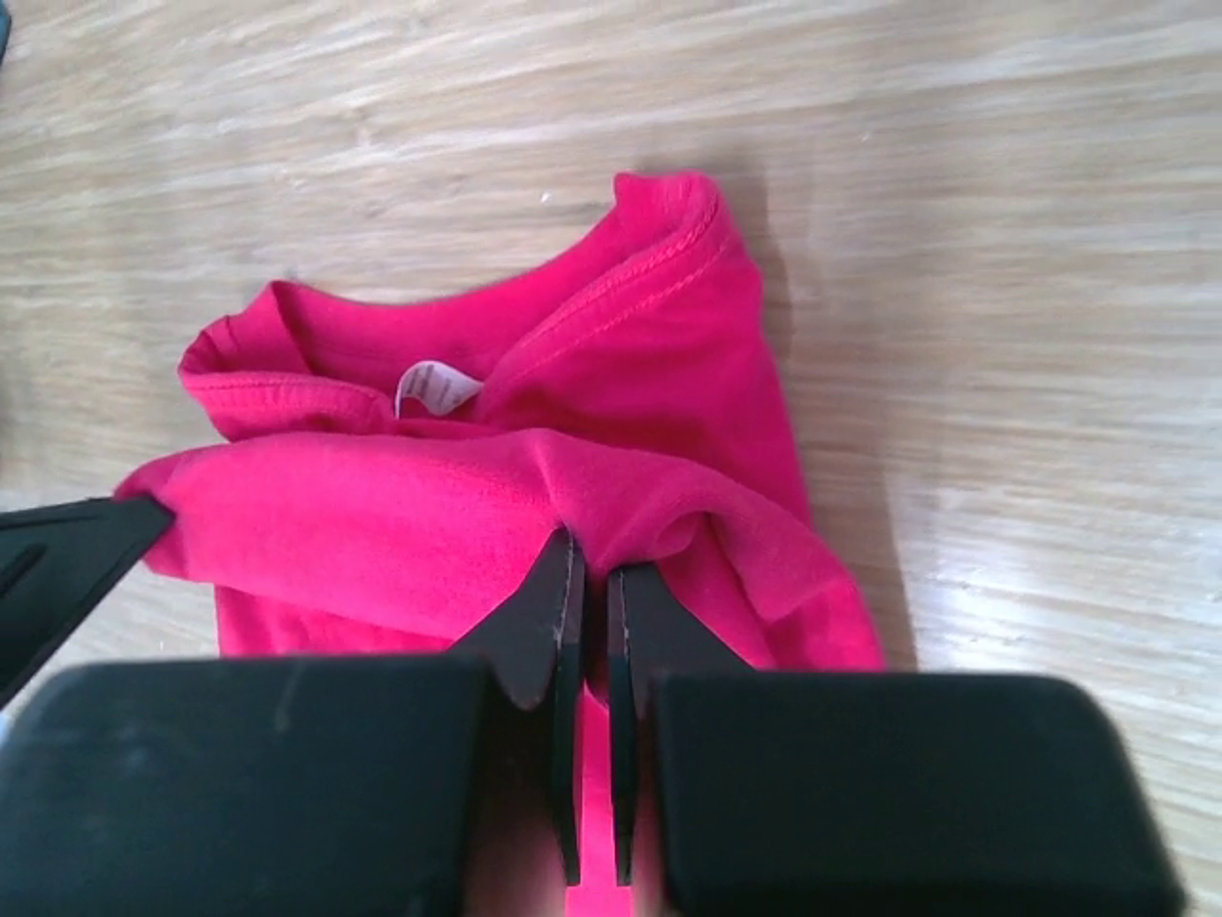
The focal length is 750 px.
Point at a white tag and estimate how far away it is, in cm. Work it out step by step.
Location: (434, 383)
Edge pixels: (439, 363), (439, 415)
Span in the image = 415 − 363 = 52 px
Physical span ≈ 1.5 cm
Depth = focal length × physical span ÷ span in the image = 750 × 1.5 ÷ 52 = 21.6 cm
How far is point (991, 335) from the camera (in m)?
0.158
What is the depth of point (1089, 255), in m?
0.146
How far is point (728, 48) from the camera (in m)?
0.170
